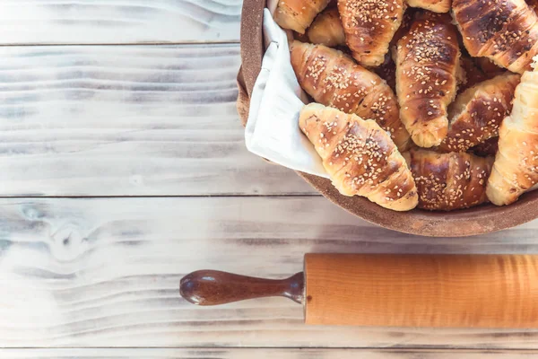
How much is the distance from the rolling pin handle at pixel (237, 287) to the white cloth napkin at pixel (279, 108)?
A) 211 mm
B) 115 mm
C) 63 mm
A) 211 mm
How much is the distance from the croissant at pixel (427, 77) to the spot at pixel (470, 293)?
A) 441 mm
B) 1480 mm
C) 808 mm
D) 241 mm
D) 241 mm
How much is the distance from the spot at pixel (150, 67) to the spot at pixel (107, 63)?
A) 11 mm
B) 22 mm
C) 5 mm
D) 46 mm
D) 46 mm
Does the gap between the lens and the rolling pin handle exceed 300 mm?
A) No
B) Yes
B) Yes
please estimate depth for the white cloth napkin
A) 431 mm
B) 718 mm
B) 718 mm
